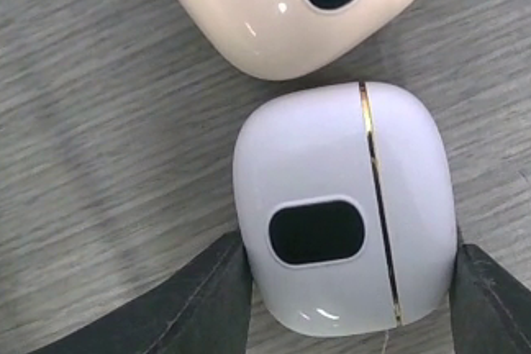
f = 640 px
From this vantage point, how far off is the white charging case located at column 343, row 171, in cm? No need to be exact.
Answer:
Approximately 12 cm.
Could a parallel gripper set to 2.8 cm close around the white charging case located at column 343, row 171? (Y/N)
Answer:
N
